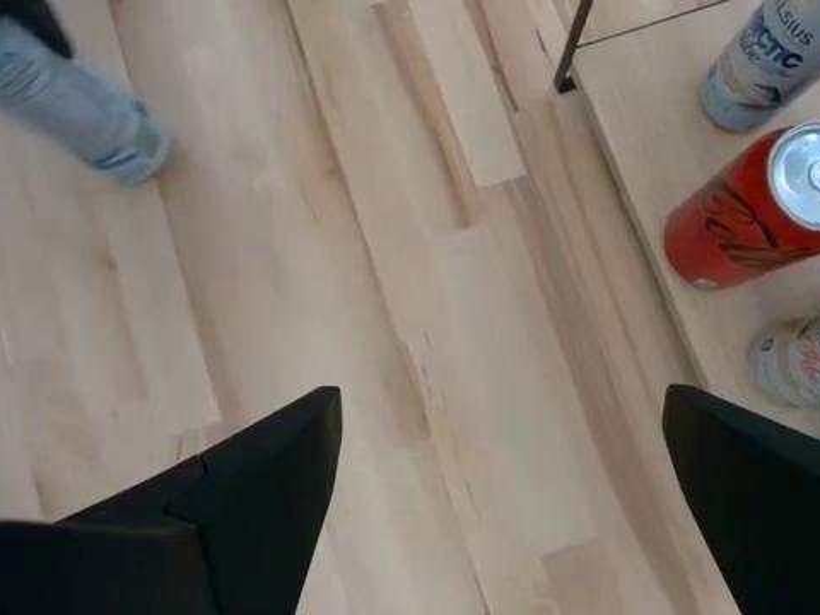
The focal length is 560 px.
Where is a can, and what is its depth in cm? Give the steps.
Location: (77, 103)
Edges: (34, 129), (72, 60)
Apparent size = sqrt((72 - 34)^2 + (129 - 60)^2) = 79 px
Actual size: about 4.7 cm
Depth = focal length * actual size / apparent size = 560 * 4.7 / 79 = 33.3 cm
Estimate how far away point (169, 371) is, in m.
0.402
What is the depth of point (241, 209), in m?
0.422
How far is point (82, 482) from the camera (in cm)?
38.9
